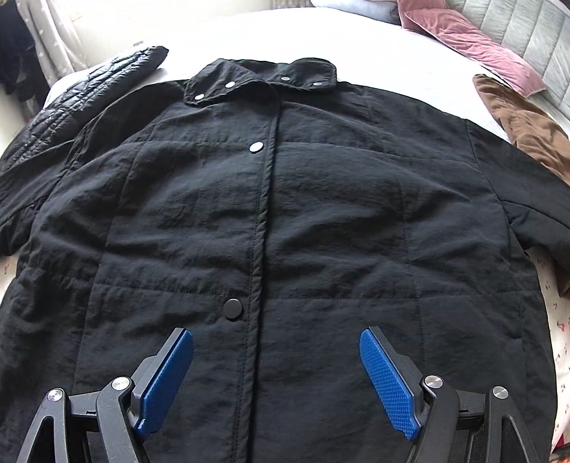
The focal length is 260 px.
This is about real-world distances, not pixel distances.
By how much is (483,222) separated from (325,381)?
21.2 cm

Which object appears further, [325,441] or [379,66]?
[379,66]

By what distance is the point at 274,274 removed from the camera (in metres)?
0.189

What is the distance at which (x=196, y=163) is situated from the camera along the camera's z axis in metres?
0.246

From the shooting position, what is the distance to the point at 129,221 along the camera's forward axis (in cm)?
21.1

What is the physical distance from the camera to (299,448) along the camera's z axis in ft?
0.392

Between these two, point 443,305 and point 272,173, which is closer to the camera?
point 443,305

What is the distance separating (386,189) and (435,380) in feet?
0.627

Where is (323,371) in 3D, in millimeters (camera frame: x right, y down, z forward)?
(26, 91, 149)

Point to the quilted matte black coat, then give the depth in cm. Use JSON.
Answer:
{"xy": [268, 202], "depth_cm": 22.0}

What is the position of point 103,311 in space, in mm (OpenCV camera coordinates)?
(-151, 62, 166)

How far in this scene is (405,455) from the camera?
10.8 cm

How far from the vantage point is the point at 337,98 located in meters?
0.318

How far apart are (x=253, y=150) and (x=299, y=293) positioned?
0.157 m

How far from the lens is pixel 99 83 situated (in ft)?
1.311

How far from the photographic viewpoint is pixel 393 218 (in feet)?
0.697

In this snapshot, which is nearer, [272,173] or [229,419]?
[229,419]

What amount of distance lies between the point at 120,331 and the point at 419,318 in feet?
0.761
